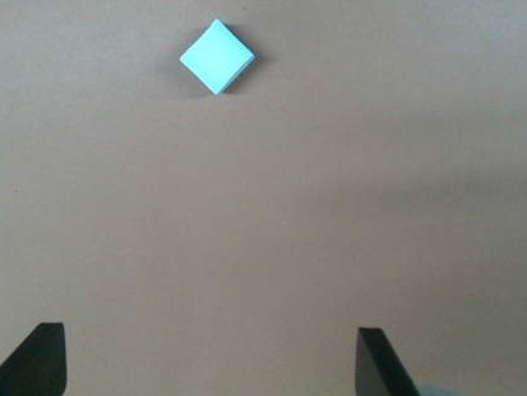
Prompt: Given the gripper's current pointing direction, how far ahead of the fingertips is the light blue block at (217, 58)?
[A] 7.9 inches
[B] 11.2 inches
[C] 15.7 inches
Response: C

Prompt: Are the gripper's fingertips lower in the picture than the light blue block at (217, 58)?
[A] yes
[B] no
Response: A

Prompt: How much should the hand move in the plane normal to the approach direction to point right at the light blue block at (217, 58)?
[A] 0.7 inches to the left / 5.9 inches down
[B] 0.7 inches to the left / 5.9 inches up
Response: B

